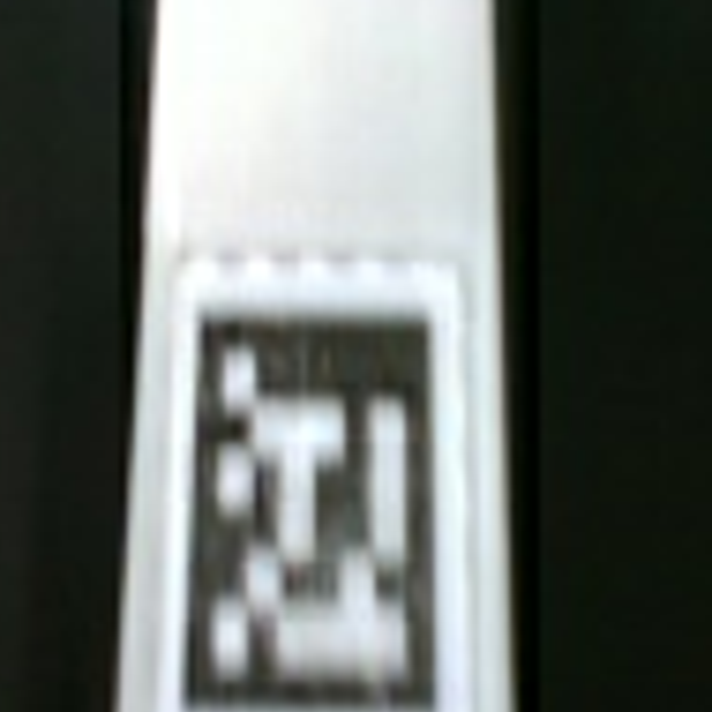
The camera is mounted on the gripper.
how far is the spot at x=393, y=453 from the spot at x=341, y=101 in real life
Report lengths in mm.
Answer: roughly 20 mm
depth check: the spot at x=303, y=71 vs the spot at x=543, y=41, which is farther
Answer: the spot at x=543, y=41
depth of the spot at x=341, y=101
Report lengths in mm.
Answer: roughly 104 mm
Need to know how much deeper the spot at x=625, y=483 is than the spot at x=393, y=453. Report lengths in mm.
Answer: roughly 33 mm
What's the range from the camera to the spot at x=93, y=93? Report lengths in mm.
Answer: roughly 140 mm
camera to the spot at x=168, y=565 distance pls
Report lengths in mm.
Answer: roughly 92 mm
